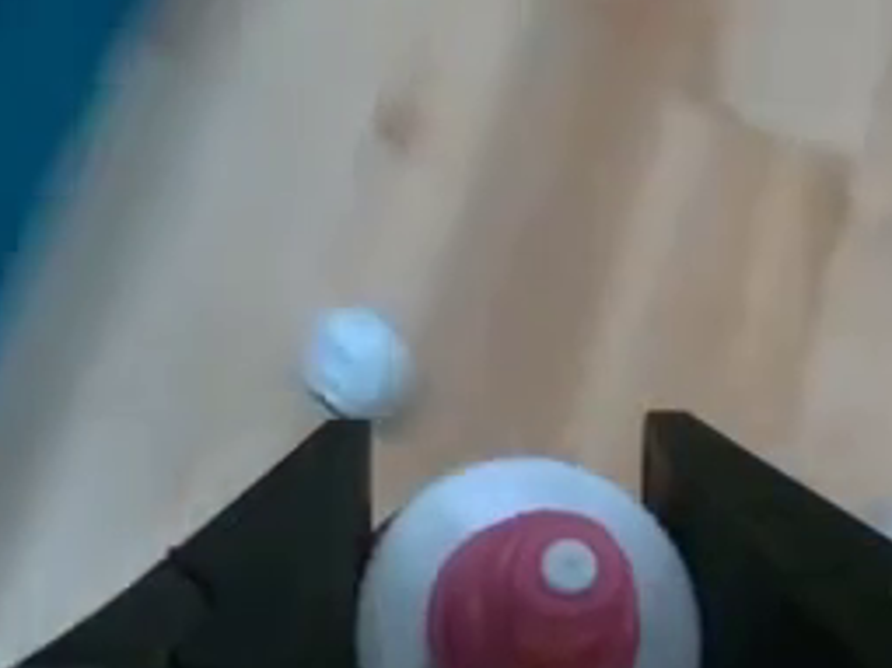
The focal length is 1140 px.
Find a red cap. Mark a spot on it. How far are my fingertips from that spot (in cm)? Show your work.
Where the fingertips would meet: at (522, 476), depth ≈ 11.0 cm
Red cap: at (529, 620), depth ≈ 7.8 cm
Ahead = object depth − fingertip depth = 7.8 − 11.0 = -3.2 cm
Right of the fingertips ≈ -0.2 cm
Down from the fingertips ≈ 0.5 cm
Total distance = √(ahead² + right² + down²) = √((-3.2)² + (-0.2)² + 0.5²) = 3.2 cm
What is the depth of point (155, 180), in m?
0.252
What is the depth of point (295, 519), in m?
0.082
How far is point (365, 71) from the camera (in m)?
0.262
